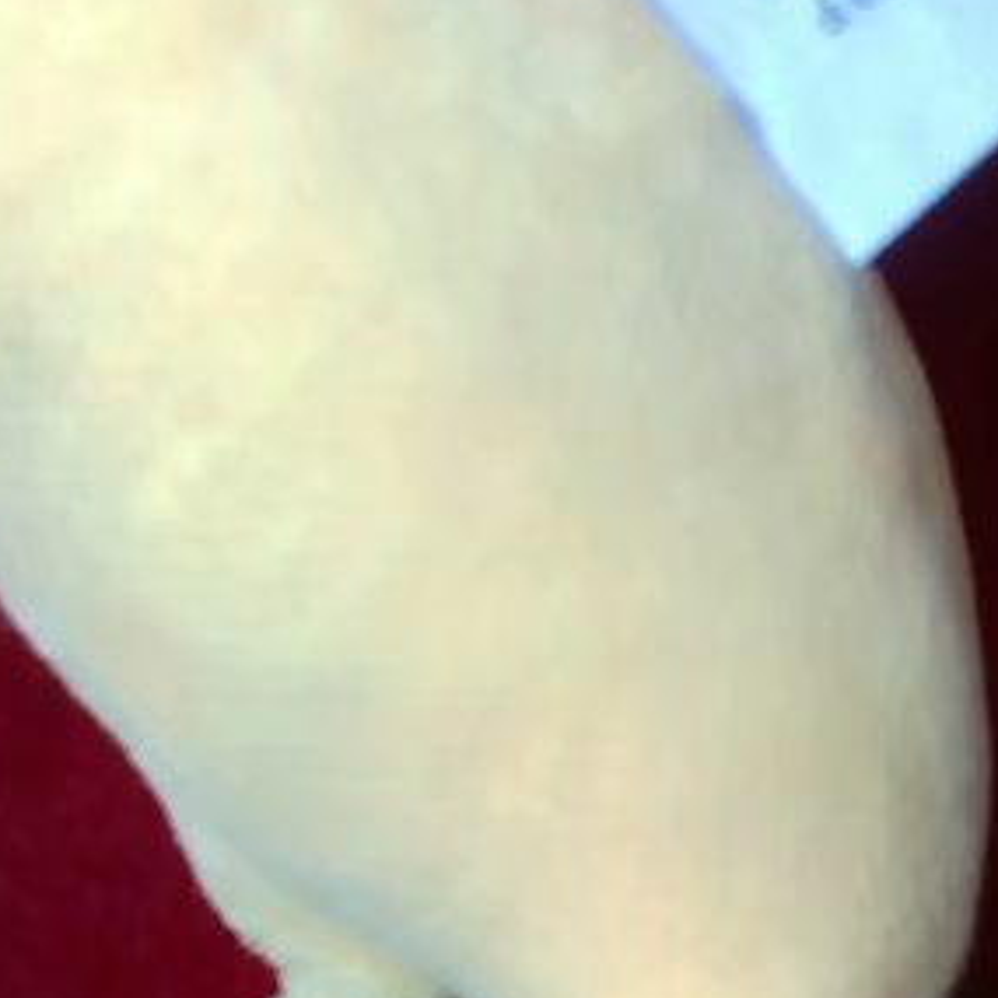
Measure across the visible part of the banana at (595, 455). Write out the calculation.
Physical size ≈ 4.2 cm
Edges: (34, 640), (913, 352)
Size in the image = √((913 − 34)² + (640 − 352)²) = 925 px
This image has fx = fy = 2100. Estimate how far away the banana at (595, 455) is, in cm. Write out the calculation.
Depth = focal length × physical size / size in the image = 2100 × 4.2 / 925 = 9.5 cm
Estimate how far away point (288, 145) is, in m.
0.088
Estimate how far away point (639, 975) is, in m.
0.091
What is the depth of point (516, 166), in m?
0.090
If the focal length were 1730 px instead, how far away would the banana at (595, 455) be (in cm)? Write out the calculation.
Depth = focal length × physical size / size in the image = 1730 × 4.2 / 925 = 7.9 cm
